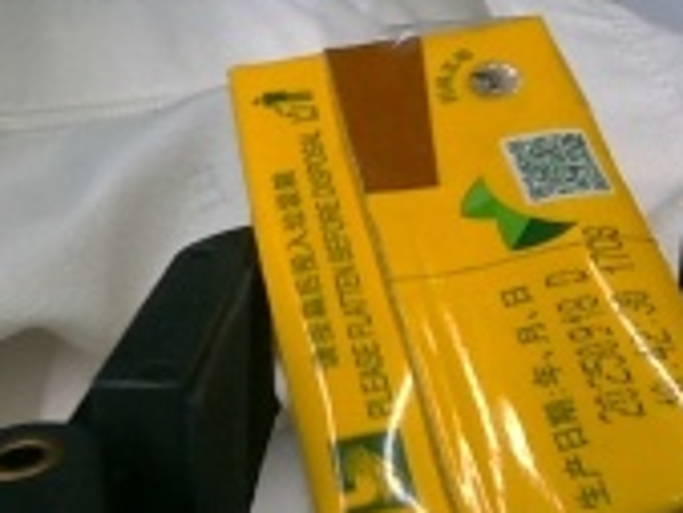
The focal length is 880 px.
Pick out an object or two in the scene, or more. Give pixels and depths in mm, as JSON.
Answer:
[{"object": "carton", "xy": [478, 353], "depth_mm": 69}]

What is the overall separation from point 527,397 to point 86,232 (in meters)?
0.113

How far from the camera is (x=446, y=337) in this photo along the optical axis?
0.231ft

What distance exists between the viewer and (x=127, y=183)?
16.7cm

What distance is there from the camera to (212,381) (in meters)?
0.072

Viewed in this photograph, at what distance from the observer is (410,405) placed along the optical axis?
0.067 m

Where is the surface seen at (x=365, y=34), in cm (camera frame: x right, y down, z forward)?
(0.7, -5.7, 22.2)

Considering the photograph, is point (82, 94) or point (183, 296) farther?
point (82, 94)

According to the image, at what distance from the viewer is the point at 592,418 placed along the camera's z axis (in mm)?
65

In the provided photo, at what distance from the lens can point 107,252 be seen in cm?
16.3

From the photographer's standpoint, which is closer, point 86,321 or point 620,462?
point 620,462

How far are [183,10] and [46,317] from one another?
0.300 ft

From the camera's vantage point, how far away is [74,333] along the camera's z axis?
0.163 metres

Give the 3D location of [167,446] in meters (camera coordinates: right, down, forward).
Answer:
(-0.013, 0.015, 0.069)

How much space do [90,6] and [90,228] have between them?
0.219 ft

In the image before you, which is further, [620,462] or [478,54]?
[478,54]

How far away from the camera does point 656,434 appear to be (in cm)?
6.4
